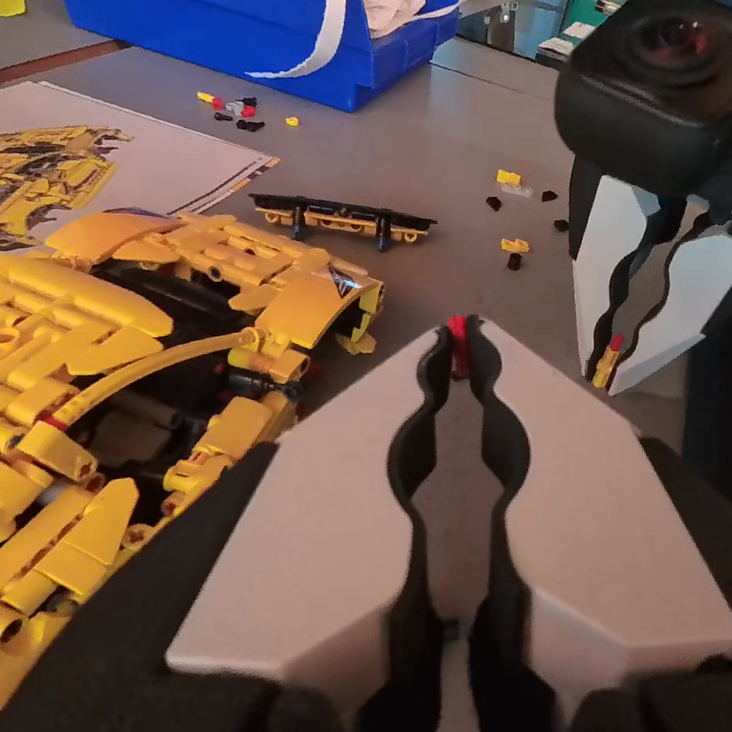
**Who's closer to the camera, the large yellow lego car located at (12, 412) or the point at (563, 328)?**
The large yellow lego car located at (12, 412).

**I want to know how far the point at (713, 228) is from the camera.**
20.7 centimetres.

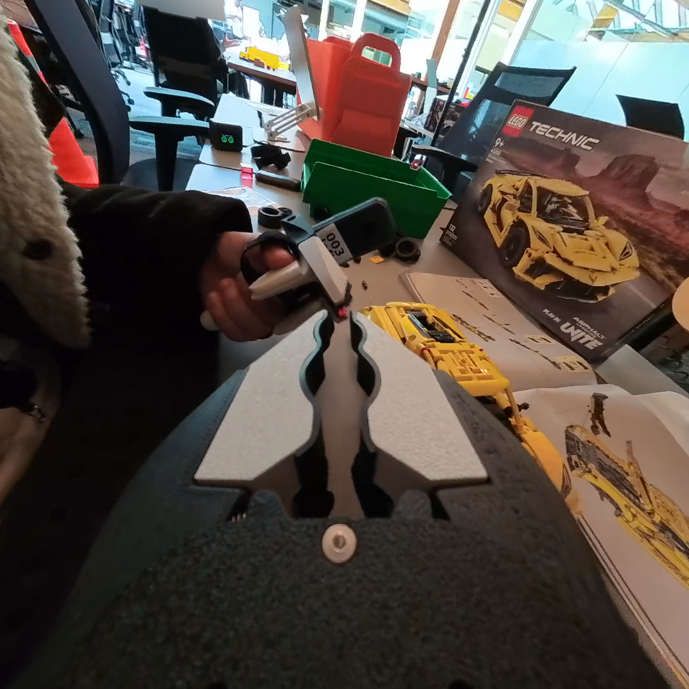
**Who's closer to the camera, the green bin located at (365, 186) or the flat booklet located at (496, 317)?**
The flat booklet.

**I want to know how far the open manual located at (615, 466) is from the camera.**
29.6 centimetres.

